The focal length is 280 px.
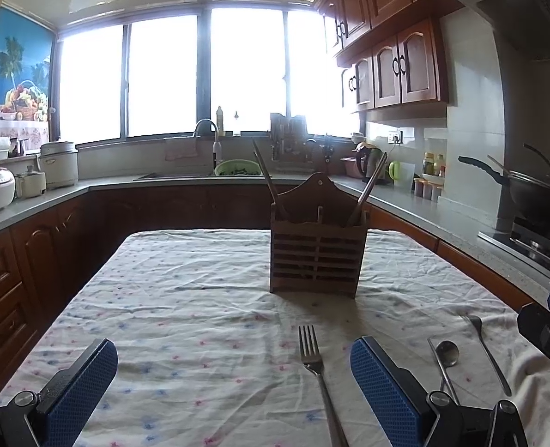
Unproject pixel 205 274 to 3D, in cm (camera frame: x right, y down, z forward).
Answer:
(-12.2, 8.8, 48.5)

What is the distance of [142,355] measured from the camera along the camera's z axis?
267mm

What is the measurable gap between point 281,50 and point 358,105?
2.789 feet

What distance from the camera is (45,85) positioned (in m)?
1.60

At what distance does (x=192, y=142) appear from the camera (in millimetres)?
1945

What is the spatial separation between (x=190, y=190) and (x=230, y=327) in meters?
1.26

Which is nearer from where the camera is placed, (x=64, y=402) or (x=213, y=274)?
(x=64, y=402)

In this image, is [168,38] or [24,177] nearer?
[24,177]

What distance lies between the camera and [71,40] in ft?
5.50

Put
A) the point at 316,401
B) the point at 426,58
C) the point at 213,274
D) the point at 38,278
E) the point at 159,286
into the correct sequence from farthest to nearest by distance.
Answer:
the point at 426,58 → the point at 38,278 → the point at 213,274 → the point at 159,286 → the point at 316,401

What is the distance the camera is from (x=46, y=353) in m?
0.23

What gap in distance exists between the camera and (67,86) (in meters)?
1.80

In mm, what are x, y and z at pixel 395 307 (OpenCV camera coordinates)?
(194, 125, 409)

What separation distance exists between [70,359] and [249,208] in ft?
4.46

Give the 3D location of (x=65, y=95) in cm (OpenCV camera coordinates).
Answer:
(-174.3, -120.2, 181.6)

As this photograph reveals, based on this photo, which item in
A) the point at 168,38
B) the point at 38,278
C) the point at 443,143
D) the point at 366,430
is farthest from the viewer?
the point at 168,38

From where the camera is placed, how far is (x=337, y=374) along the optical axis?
0.882 ft

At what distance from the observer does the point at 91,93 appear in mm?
1873

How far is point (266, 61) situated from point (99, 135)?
1509mm

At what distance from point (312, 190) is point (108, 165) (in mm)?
1991

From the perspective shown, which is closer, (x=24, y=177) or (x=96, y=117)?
(x=24, y=177)

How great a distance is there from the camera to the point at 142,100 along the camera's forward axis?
1999 mm

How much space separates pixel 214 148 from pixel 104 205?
0.81 meters
